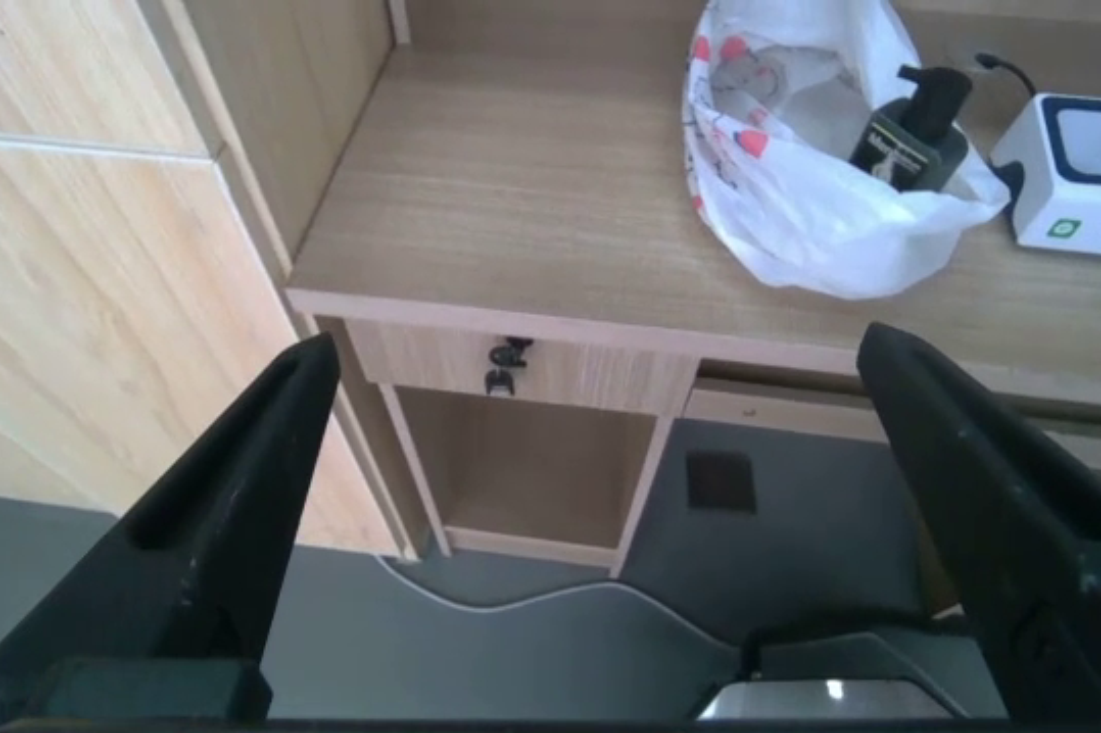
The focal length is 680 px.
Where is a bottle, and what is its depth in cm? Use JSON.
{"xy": [912, 150], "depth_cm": 45.2}
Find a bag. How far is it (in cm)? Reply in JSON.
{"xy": [793, 62], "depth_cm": 62.9}
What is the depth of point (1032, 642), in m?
0.085
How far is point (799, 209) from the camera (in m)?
0.452
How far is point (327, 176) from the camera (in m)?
0.550
